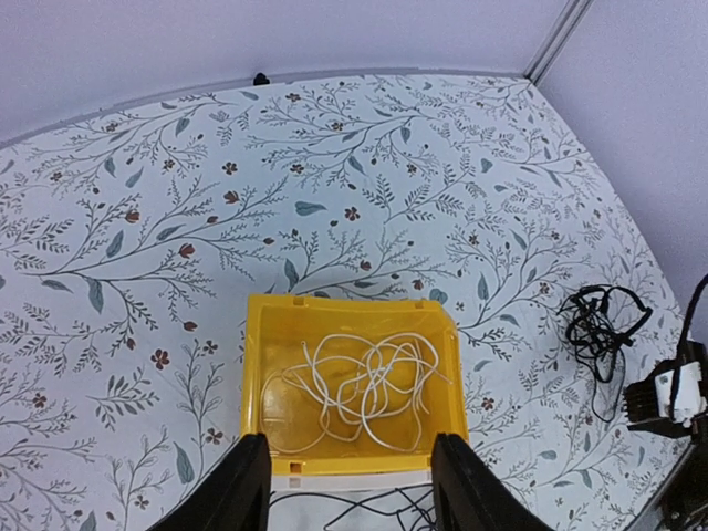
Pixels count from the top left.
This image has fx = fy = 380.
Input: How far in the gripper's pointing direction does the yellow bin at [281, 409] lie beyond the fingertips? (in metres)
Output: Around 0.144 metres
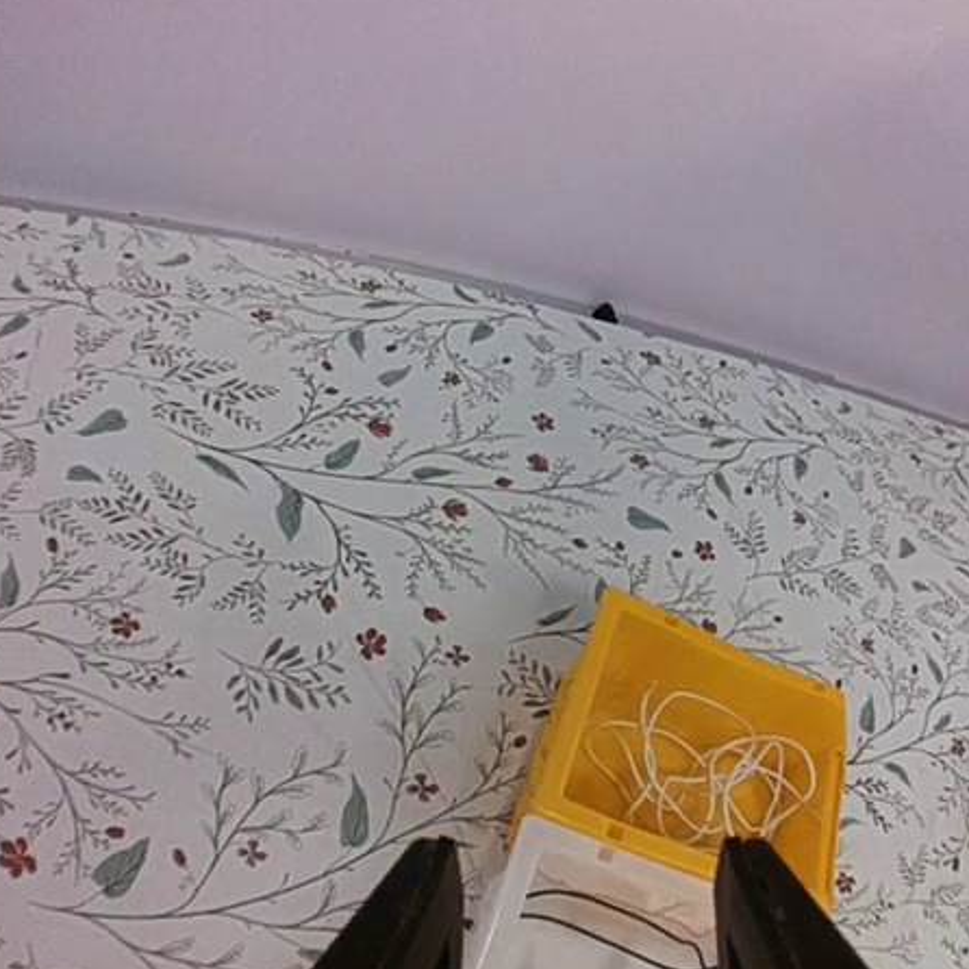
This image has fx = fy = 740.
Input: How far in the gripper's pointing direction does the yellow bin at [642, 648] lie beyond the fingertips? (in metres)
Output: Around 0.223 metres
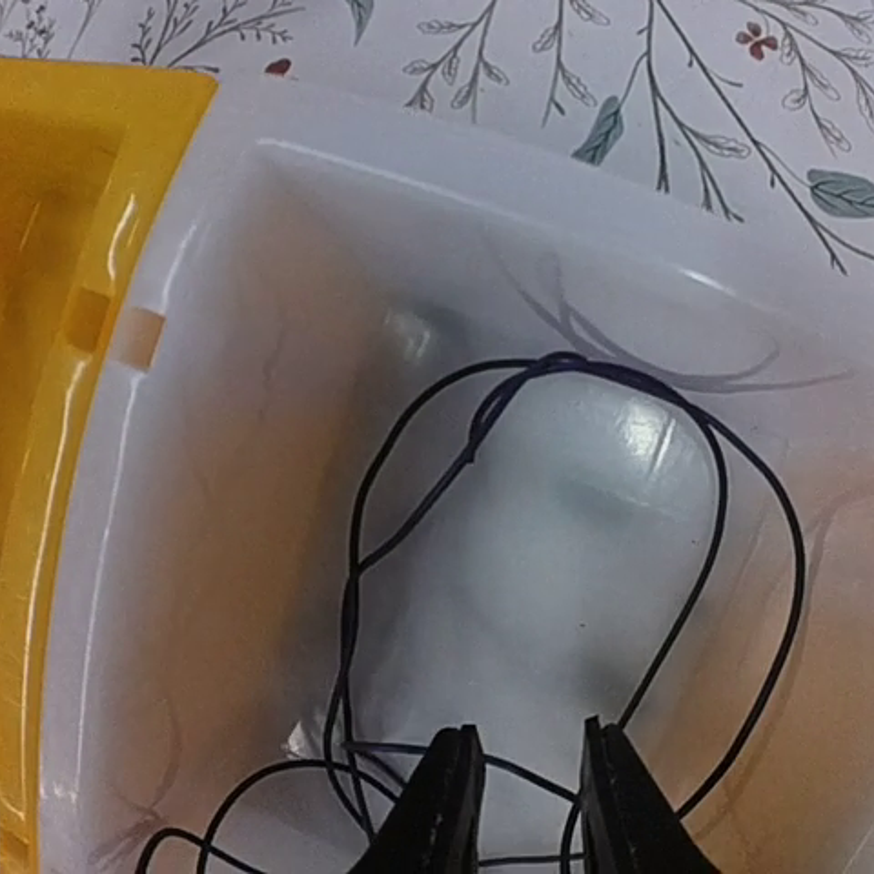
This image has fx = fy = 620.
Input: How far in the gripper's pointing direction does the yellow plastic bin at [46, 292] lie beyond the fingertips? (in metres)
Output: Around 0.080 metres
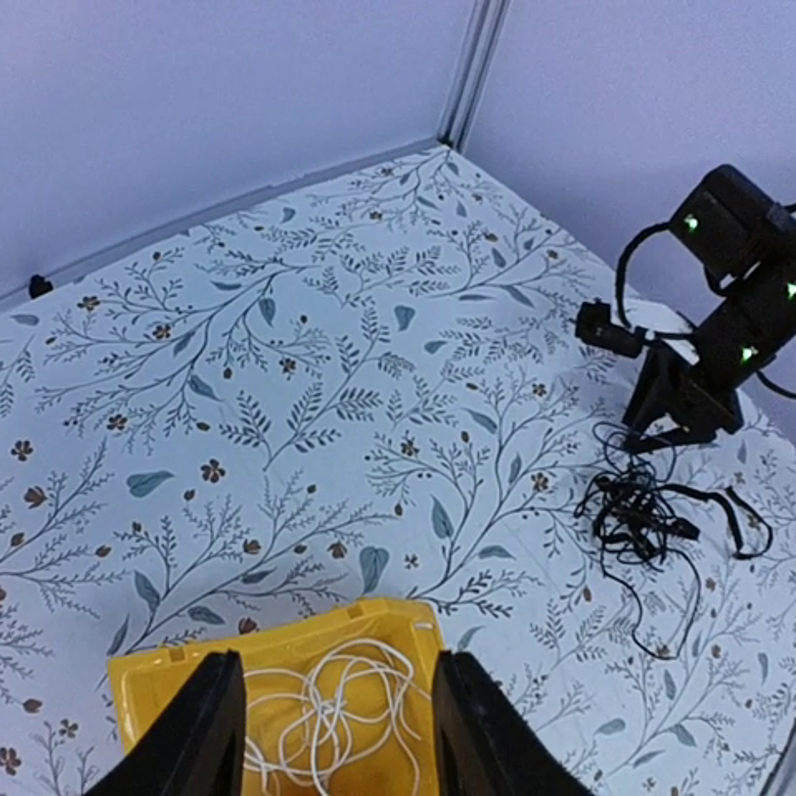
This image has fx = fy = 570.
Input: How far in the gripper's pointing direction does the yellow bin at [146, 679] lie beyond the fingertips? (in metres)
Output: Around 0.086 metres
